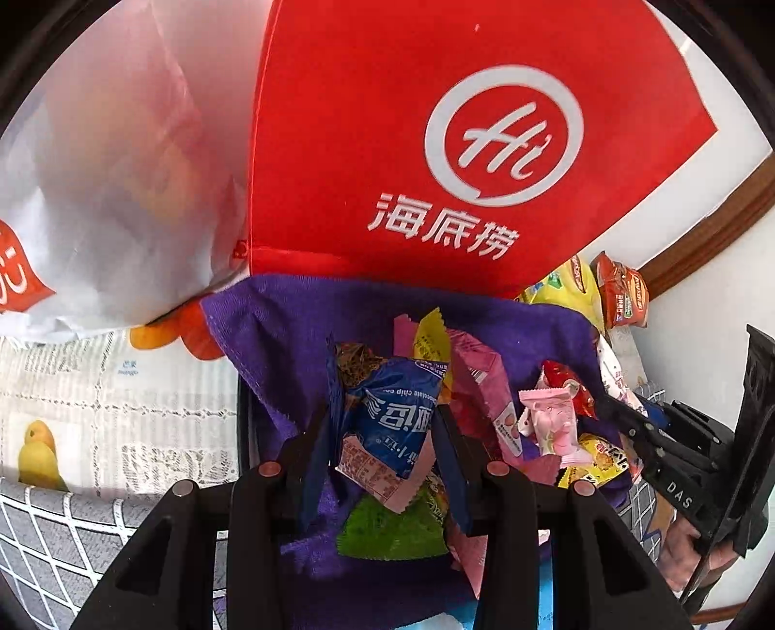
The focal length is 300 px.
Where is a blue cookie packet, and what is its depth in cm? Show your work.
Pixel: (388, 403)
Opposite edges: (329, 397), (429, 422)
Apparent size = √((429 - 329)² + (422 - 397)²) = 103 px
Physical size ≈ 4.1 cm
Distance from the camera = focal length × physical size / apparent size = 300 × 4.1 / 103 = 11.9 cm
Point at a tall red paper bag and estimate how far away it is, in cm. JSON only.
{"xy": [458, 145], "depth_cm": 11.2}
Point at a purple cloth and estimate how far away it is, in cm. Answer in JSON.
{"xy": [272, 324], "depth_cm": 16.5}
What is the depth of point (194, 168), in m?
0.115
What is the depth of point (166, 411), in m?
0.141
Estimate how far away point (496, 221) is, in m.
0.158
